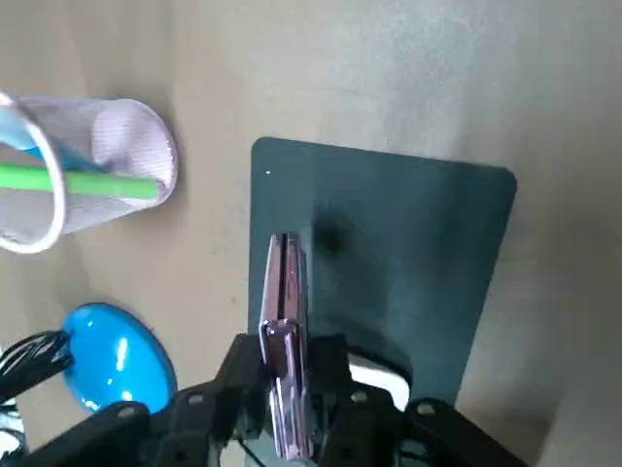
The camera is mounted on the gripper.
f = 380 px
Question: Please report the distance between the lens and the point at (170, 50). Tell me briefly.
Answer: Somewhere near 25.4cm.

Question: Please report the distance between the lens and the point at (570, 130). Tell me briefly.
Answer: Somewhere near 19.0cm.

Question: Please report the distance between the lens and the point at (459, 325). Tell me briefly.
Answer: Somewhere near 24.4cm.

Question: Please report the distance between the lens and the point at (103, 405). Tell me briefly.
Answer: Somewhere near 37.6cm.

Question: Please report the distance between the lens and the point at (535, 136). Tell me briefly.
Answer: Somewhere near 19.7cm.

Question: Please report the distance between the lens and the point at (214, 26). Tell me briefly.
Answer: Somewhere near 23.8cm.

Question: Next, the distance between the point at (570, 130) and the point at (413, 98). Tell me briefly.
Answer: Around 8.2cm, point to point.

